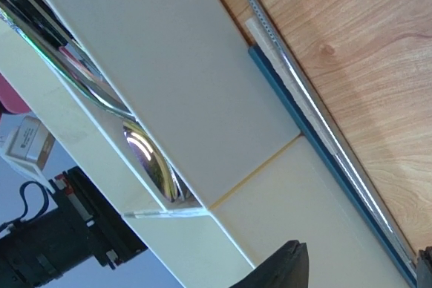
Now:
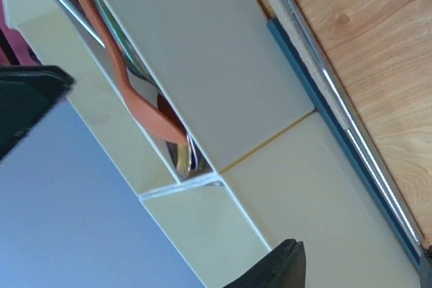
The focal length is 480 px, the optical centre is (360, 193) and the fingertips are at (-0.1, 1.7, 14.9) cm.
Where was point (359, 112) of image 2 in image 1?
[346, 137]
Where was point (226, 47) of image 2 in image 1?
[208, 78]
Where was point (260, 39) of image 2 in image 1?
[241, 66]
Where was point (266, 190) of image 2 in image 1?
[256, 220]
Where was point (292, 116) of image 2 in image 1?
[279, 143]
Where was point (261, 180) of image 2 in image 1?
[251, 208]
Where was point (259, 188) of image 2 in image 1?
[249, 218]
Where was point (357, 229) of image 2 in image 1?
[348, 249]
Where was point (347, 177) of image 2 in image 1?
[335, 198]
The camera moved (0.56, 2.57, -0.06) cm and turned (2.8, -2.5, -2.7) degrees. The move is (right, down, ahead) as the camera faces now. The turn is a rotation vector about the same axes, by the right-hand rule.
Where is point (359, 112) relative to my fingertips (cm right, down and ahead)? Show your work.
Same point in image 1: (346, 137)
Lens distortion: small
With the camera's turn undone = (346, 137) rotated by (-2.8, 2.5, 2.7) degrees = (369, 161)
Shift in y = 161 - 112 = 49 px
Pixels from centre = 161 - 193 = -32 px
Depth = (focal length * move down - pixels from centre * move ahead) / shift = (480 * 2.57 - (-32) * (-0.06)) / 49 = (1233.6 - 1.92) / 49 = 1231.68 / 49 = 25.1 cm
Right of the camera = (x - centre x) * depth / focal length = (359 - 360) * 25.1 / 480 = -0.1 cm
Down from the camera = (y - centre y) * depth / focal length = (112 - 193) * 25.1 / 480 = -4.2 cm
From the fingertips = (right, down, depth) - fingertips = (-0.1, -4.2, 25.1) - (-0.1, 1.7, 14.9) = (0.0, -5.9, 10.2) cm
Between the fingers? no
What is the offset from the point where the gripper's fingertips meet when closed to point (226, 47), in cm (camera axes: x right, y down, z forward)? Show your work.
Same point in image 1: (208, 78)
Lens distortion: small
With the camera's turn undone = (208, 78) rotated by (-2.8, 2.5, 2.7) degrees = (237, 97)
Shift in y = 97 - 47 = 50 px
Pixels from centre = 97 - 193 = -96 px
Depth = (focal length * move down - pixels from centre * move ahead) / shift = (480 * 2.57 - (-96) * (-0.06)) / 50 = (1233.6 - 5.76) / 50 = 1227.84 / 50 = 24.6 cm
Right of the camera = (x - centre x) * depth / focal length = (226 - 360) * 24.6 / 480 = -6.9 cm
Down from the camera = (y - centre y) * depth / focal length = (47 - 193) * 24.6 / 480 = -7.5 cm
From the fingertips = (right, down, depth) - fingertips = (-6.9, -7.5, 24.6) - (-0.1, 1.7, 14.9) = (-6.8, -9.2, 9.7) cm
Between the fingers? no
